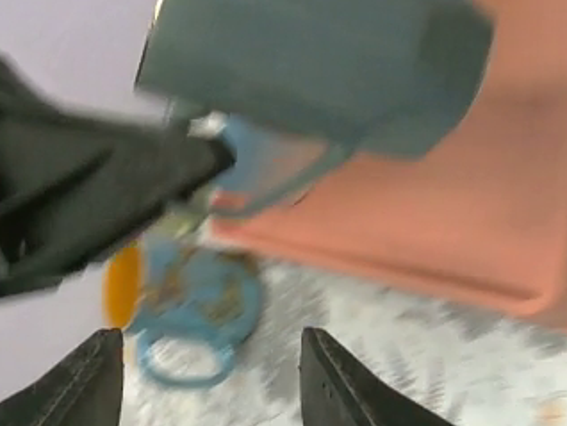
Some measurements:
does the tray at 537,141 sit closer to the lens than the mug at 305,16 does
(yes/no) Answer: No
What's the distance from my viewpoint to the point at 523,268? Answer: 379 mm
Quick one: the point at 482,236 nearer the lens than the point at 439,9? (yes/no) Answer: No
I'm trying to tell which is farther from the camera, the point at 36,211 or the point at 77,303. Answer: The point at 77,303
